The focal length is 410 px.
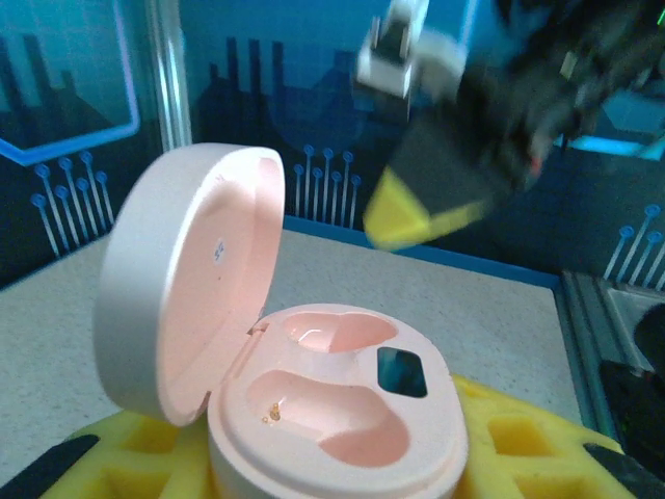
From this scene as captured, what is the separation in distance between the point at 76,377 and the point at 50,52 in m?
0.436

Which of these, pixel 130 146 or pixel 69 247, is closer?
pixel 69 247

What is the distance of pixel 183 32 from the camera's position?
69.7 cm

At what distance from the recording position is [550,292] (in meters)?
0.601

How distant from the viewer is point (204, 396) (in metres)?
0.061

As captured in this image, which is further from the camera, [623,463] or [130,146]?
[130,146]

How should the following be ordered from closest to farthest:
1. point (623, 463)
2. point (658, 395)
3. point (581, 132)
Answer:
point (623, 463), point (581, 132), point (658, 395)

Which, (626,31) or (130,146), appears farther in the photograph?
(130,146)

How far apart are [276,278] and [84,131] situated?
1.229 ft

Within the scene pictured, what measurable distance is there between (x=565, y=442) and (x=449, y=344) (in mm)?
451

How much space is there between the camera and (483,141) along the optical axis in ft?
0.686

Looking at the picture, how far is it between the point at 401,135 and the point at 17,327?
582mm

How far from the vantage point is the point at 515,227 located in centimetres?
64.9

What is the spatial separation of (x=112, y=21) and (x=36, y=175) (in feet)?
0.866

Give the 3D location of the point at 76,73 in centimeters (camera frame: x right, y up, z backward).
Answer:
(-37.3, 25.6, -58.3)

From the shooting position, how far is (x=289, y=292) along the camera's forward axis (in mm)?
562

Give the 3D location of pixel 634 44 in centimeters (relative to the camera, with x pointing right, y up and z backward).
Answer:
(16.0, 10.9, -21.3)

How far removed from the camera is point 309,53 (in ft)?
2.103

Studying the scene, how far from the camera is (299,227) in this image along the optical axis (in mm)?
767

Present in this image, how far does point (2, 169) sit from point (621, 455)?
0.671 metres

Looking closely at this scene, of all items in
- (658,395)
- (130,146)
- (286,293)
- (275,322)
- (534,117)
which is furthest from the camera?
(130,146)

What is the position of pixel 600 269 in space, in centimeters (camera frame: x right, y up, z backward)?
(42.2, -3.3, -63.2)

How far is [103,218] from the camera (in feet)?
2.243
